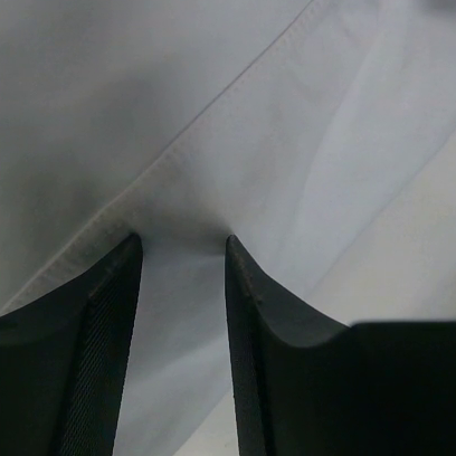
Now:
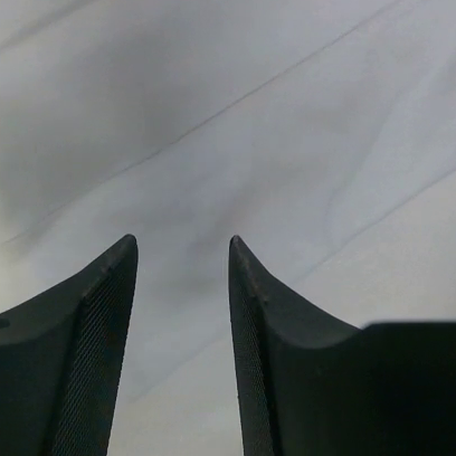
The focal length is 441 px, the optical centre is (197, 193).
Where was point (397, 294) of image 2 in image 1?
hidden
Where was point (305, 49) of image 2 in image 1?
[253, 91]
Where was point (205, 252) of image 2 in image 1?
[149, 358]
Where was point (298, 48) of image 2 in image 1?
[244, 91]
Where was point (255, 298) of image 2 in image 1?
on the gripper
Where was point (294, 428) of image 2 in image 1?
on the gripper
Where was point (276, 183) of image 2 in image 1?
hidden
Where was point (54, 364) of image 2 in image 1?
on the gripper
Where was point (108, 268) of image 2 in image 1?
on the gripper
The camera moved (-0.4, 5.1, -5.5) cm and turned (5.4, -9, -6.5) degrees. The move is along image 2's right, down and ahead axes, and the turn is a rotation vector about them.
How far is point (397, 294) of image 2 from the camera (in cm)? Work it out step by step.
Match in image 1: hidden, so can't triangulate
Depth ≈ 28.2 cm
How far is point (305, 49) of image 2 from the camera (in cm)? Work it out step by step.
Match in image 1: (253, 91)
Lens distortion: small
With the camera's turn undone = (253, 91) rotated by (-5.4, 9, 6.5) degrees = (333, 142)
Disparity in y = 142 - 49 = 93 px
Pixels from centre = 142 - 193 = -51 px
Depth = (focal length * move down - pixels from centre * move ahead) / disparity = (441 * 5.1 - (-51) * (-5.5)) / 93 = (2249.1 - 280.5) / 93 = 1968.6 / 93 = 21.2 cm
